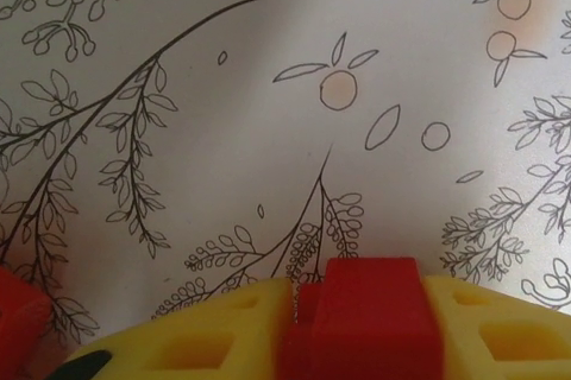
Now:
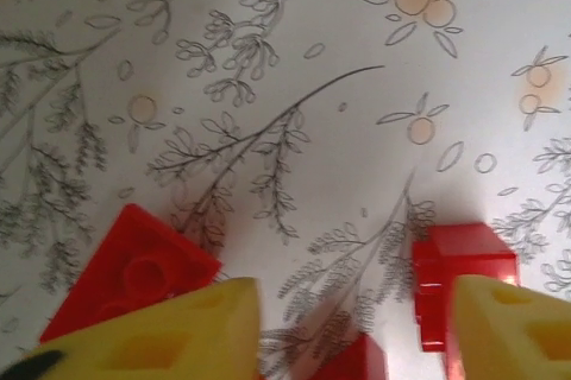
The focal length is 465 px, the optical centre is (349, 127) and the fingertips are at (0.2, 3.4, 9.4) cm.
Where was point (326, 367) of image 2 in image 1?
out of view
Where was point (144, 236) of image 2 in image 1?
out of view
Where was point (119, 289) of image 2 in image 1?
out of view
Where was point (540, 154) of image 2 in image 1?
[518, 122]
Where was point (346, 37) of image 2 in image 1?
out of view
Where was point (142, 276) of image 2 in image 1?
out of view
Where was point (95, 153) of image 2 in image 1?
out of view
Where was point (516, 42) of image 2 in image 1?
out of view
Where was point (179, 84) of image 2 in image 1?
out of view
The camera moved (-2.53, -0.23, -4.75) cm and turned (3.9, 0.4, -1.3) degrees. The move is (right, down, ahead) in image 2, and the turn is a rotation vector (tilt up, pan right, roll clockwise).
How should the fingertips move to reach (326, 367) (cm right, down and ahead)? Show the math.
Same point in image 1: out of view, so can't triangulate
Estimated depth: about 15.0 cm
Right of the camera = (x - centre x) * depth / focal length = (326 - 349) * 15.0 / 465 = -0.7 cm
Down from the camera = (y - centre y) * depth / focal length = (367 - 127) * 15.0 / 465 = 7.7 cm
From the fingertips = (right, down, depth) - fingertips = (-0.7, 7.7, 15.0) - (0.2, 3.4, 9.4) = (-0.9, 4.3, 5.6) cm
Between the fingers? no
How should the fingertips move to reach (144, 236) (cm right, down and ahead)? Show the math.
Same point in image 1: out of view, so can't triangulate
Estimated depth: about 12.8 cm
Right of the camera = (x - centre x) * depth / focal length = (144 - 349) * 12.8 / 465 = -5.6 cm
Down from the camera = (y - centre y) * depth / focal length = (236 - 127) * 12.8 / 465 = 3.0 cm
From the fingertips = (right, down, depth) - fingertips = (-5.6, 3.0, 12.8) - (0.2, 3.4, 9.4) = (-5.8, -0.4, 3.4) cm
Between the fingers? no
